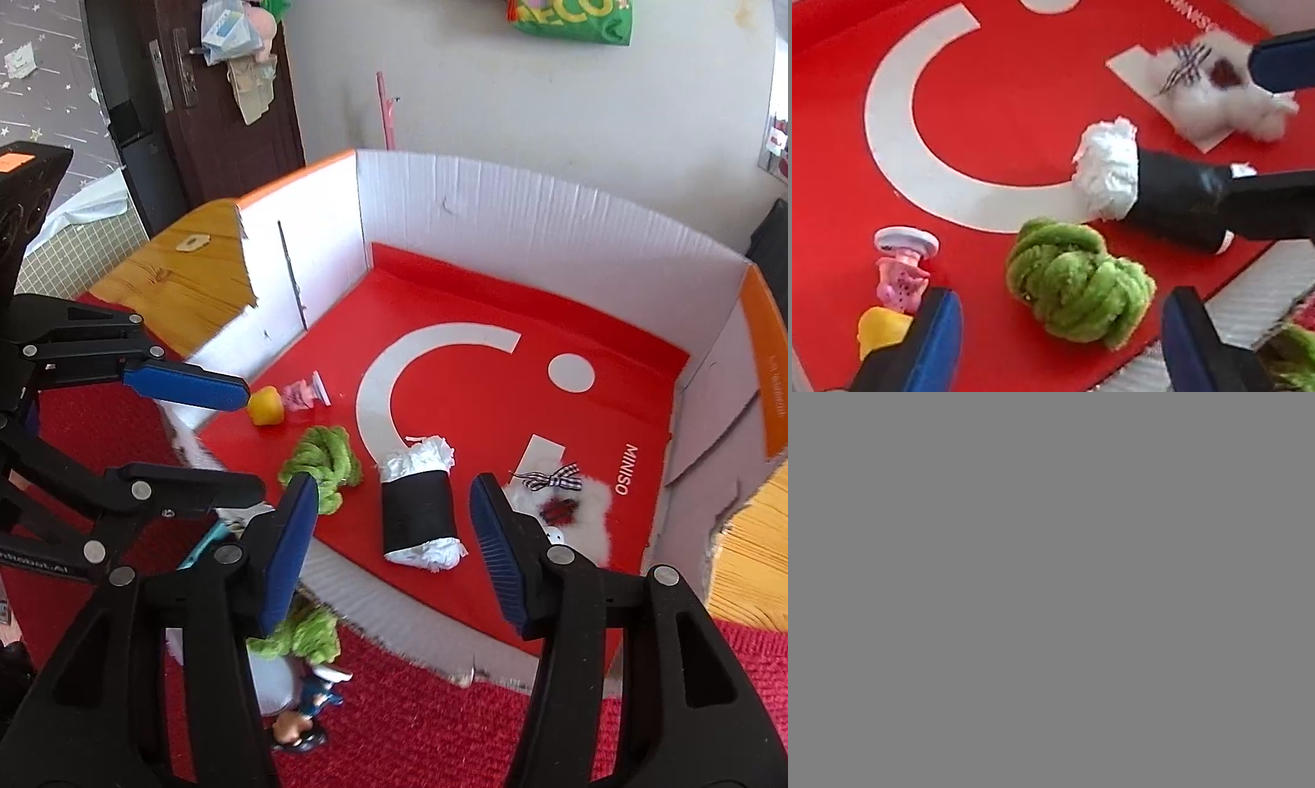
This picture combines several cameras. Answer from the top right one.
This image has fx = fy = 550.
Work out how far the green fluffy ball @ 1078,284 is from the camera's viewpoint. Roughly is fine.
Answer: 148 millimeters.
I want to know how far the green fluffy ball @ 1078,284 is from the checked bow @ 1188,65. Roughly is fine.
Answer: 114 millimeters.
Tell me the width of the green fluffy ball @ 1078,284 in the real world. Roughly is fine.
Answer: 42 millimeters.
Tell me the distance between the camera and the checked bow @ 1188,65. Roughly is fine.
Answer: 221 millimeters.
